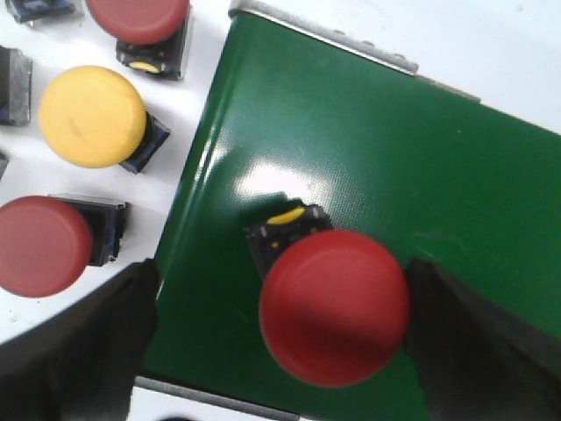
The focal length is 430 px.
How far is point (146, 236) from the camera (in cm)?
23.9
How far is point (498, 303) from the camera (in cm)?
19.4
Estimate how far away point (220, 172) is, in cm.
17.3
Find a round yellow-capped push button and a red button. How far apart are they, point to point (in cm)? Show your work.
Round yellow-capped push button: pixel (92, 113), depth ≈ 16.2 cm
Red button: pixel (46, 237), depth ≈ 16.0 cm
Offset across the image ≈ 4.9 cm
Depth offset = 16.2 − 16.0 = 0.2 cm
Total distance = √(offset across the image² + depth offset²) = √(4.9² + 0.2²) = 4.9 cm
